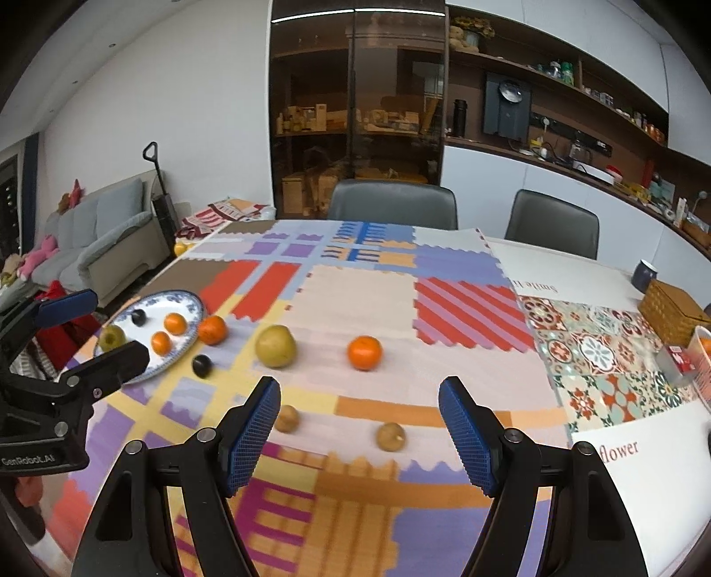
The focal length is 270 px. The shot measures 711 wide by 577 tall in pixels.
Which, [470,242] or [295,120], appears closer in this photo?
[470,242]

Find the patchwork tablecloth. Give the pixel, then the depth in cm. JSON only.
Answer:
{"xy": [364, 293], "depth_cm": 43.9}

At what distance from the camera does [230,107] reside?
125.8 cm

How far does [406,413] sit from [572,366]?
26.4cm

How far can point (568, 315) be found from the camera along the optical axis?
40.1 centimetres

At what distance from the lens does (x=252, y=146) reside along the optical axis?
4.655 ft

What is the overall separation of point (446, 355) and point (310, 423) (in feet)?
0.603

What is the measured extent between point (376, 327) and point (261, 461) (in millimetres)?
226

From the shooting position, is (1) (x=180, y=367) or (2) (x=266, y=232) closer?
(1) (x=180, y=367)

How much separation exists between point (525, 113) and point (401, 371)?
156.9cm

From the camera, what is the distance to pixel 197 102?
122.0 centimetres

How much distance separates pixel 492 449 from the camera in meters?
0.066

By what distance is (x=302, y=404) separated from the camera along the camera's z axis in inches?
10.61

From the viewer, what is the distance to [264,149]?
4.683ft

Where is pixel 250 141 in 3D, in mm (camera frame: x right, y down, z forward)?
(-688, -1036, 1397)

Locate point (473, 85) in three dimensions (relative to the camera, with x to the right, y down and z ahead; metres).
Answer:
(0.620, -1.209, 1.042)

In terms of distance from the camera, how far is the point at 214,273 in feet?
1.600

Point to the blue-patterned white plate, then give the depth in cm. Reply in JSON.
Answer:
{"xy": [151, 306], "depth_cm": 38.4}

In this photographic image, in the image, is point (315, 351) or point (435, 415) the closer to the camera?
point (435, 415)
